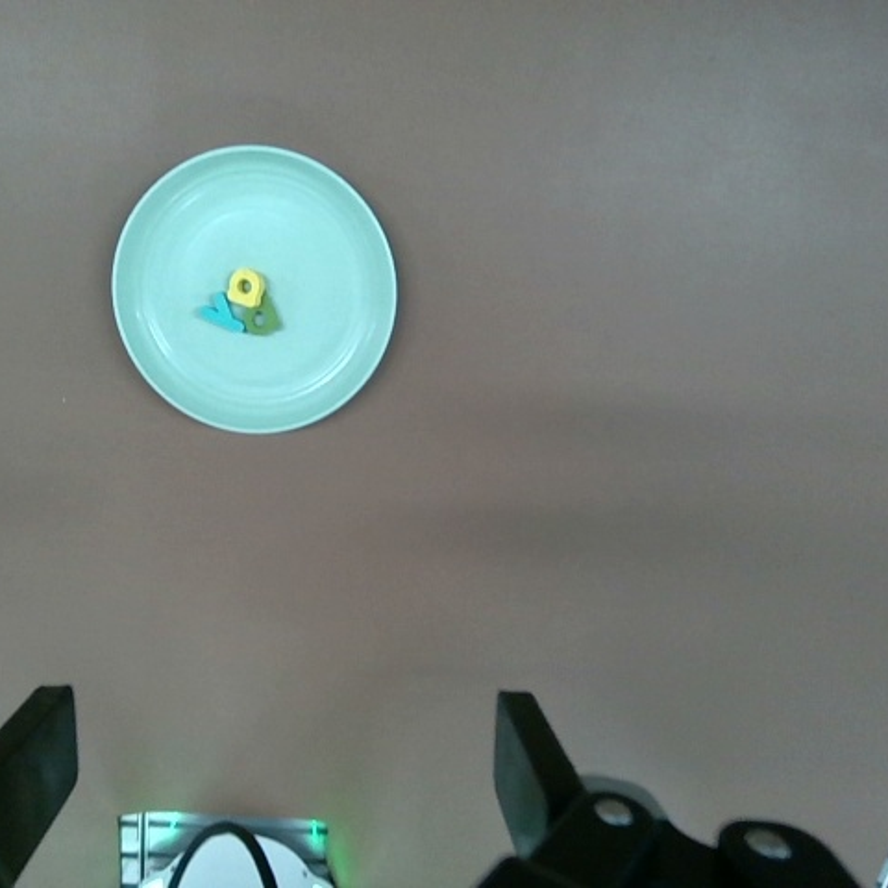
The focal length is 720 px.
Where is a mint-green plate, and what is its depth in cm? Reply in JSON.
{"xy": [258, 208], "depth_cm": 50.2}
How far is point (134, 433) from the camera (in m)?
0.56
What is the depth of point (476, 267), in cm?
52.5
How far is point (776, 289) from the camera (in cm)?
53.8
